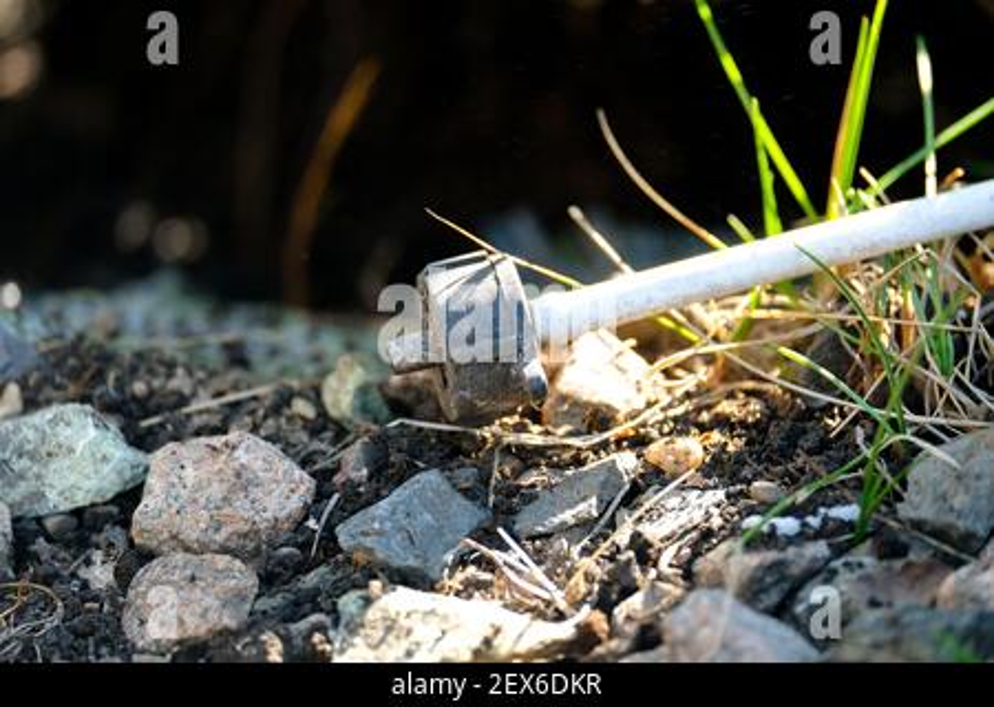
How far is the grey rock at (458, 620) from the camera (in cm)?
37.8
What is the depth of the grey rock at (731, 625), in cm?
35.9
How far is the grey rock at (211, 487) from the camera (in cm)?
41.9
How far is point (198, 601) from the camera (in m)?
0.397
